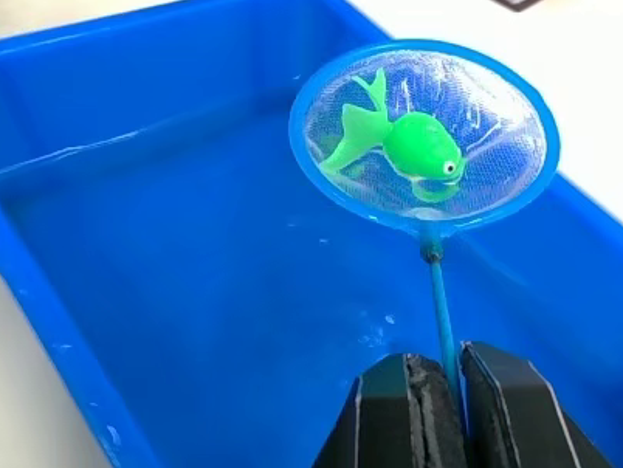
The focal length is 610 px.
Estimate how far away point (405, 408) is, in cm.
7.2
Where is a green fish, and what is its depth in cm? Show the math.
Pixel: (417, 143)
Endpoints: (340, 116), (466, 165)
Size in pixels = √((466 − 340)² + (165 − 116)²) = 135 px
Real size ≈ 3.7 cm
Depth = focal length × real size / size in pixels = 610 × 3.7 / 135 = 16.7 cm
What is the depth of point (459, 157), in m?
0.16
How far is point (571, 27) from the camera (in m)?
0.46
